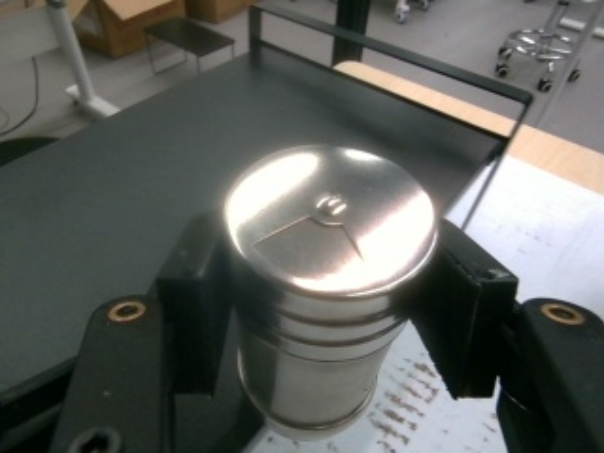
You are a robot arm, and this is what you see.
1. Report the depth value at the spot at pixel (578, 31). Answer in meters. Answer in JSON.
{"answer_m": 2.439}
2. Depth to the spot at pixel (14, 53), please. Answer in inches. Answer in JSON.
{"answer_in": 52.9}
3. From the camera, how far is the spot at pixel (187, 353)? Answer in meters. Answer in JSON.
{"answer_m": 0.074}
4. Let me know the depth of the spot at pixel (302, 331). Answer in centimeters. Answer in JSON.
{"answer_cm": 6.5}
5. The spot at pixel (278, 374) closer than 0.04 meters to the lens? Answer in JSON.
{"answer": false}
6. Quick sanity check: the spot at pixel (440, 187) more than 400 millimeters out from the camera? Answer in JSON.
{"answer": false}
